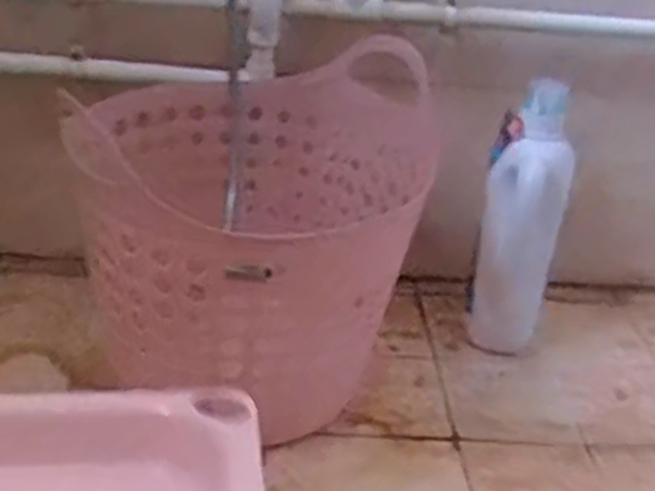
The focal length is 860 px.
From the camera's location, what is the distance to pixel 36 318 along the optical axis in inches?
41.92

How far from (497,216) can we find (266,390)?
1.195ft

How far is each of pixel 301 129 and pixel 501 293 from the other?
12.74 inches

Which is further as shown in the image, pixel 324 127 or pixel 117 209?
pixel 324 127

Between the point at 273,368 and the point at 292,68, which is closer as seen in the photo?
the point at 273,368

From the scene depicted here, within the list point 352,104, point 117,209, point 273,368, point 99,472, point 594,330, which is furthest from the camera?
point 594,330

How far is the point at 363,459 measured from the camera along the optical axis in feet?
3.087

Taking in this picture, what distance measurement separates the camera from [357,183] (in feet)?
3.480

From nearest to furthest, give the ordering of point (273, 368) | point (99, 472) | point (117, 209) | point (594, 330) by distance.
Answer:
point (99, 472) → point (117, 209) → point (273, 368) → point (594, 330)

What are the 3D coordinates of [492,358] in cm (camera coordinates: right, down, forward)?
(21.1, 14.4, 110.6)

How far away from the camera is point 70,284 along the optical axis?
3.686 feet

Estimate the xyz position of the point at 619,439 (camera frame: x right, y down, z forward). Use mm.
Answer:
(342, 227, 1020)

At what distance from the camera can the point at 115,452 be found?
418 millimetres

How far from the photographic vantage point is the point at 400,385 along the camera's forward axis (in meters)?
1.056

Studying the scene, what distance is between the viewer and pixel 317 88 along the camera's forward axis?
1.046 meters

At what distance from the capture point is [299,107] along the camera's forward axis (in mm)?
1062

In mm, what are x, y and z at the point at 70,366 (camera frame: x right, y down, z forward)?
(-308, 145, 1032)

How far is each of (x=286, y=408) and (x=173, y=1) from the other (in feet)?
1.537

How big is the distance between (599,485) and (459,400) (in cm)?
18.5

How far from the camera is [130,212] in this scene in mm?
774

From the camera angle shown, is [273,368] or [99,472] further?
[273,368]

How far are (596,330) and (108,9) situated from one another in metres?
0.753

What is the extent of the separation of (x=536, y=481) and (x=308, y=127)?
0.489 metres
